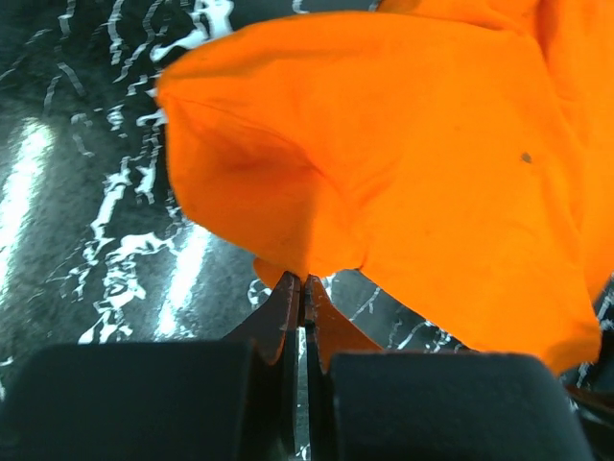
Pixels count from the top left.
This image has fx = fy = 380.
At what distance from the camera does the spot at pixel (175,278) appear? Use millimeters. about 243 millimeters
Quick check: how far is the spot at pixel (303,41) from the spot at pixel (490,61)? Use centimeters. about 17.5 centimeters
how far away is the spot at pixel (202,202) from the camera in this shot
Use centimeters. about 20.9 centimeters
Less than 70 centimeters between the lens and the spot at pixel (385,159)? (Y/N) Y
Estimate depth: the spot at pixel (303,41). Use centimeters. about 22.6 centimeters
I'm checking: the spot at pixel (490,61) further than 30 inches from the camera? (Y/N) N
